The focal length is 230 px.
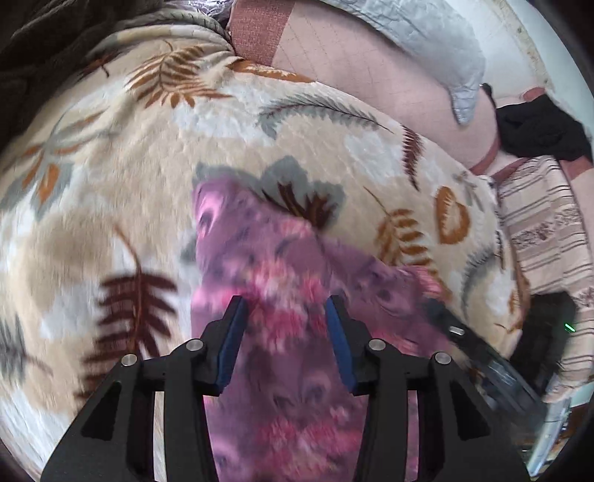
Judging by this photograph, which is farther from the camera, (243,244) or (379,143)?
(379,143)

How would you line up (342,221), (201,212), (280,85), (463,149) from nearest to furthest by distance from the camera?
(201,212) < (342,221) < (280,85) < (463,149)

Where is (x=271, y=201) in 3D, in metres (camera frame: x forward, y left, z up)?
(0.195, 0.013, 0.035)

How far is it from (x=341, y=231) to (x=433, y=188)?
0.225m

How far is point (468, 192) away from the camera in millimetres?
395

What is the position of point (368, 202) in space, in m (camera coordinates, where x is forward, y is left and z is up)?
(0.241, -0.091, 0.043)

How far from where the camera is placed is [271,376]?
0.100 m

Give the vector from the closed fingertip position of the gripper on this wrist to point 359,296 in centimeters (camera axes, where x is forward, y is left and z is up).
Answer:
(0.5, -4.6, 0.0)

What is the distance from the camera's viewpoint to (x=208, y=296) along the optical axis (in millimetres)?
118

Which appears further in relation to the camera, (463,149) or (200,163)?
(463,149)

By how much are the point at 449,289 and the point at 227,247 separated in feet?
0.943

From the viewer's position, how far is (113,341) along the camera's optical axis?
109 millimetres

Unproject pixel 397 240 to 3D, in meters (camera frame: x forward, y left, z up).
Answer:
(0.241, -0.127, 0.002)

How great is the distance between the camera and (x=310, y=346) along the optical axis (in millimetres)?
108

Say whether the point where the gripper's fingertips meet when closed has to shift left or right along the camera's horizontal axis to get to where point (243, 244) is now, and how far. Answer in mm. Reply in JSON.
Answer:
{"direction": "left", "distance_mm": 24}

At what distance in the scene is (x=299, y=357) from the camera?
0.345 ft

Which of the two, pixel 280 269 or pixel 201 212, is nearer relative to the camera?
pixel 280 269

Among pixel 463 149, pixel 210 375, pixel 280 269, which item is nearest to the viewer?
pixel 210 375

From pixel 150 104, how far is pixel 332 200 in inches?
8.77

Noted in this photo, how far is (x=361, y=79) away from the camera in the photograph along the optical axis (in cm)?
32.6

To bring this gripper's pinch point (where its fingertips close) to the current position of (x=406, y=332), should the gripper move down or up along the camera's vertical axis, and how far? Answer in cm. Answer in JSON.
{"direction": "down", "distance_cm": 2.7}

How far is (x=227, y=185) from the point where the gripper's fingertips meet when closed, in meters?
0.082

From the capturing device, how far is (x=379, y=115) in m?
0.345

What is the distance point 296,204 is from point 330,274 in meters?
0.093

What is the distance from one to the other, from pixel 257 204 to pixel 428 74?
1.444 feet

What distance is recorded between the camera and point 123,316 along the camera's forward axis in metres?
0.117

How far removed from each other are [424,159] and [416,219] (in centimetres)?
16.7
